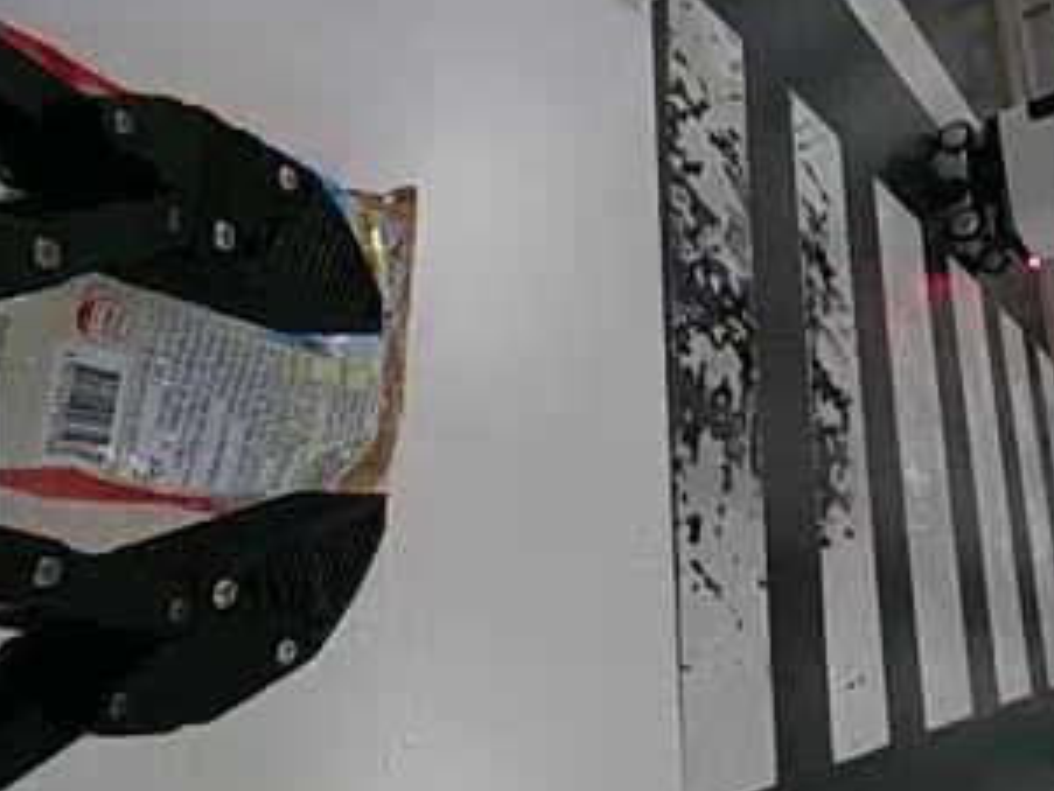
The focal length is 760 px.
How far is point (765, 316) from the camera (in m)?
2.301
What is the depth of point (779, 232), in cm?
246.9
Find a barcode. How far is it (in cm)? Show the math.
Pixel: (89, 393)
Endpoints: (77, 457), (92, 367)
Size in pixels = √((92 − 77)² + (457 − 367)²) = 91 px
Real size ≈ 3.0 cm
Distance = focal length × real size / size in pixels = 760 × 3.0 / 91 = 25.1 cm
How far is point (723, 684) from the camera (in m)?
1.833
